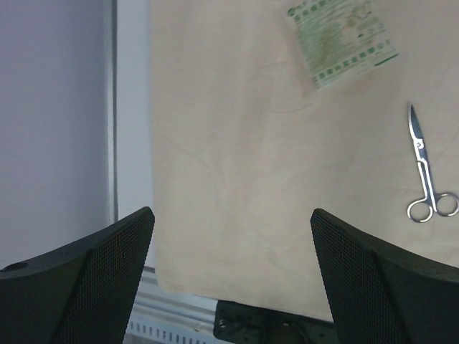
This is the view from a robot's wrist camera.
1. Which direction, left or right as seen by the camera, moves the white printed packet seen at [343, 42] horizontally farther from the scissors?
Left.
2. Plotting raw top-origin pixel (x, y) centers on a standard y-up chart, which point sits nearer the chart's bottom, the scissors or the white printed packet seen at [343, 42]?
The white printed packet.
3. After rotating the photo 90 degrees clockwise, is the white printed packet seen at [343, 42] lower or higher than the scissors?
Higher.
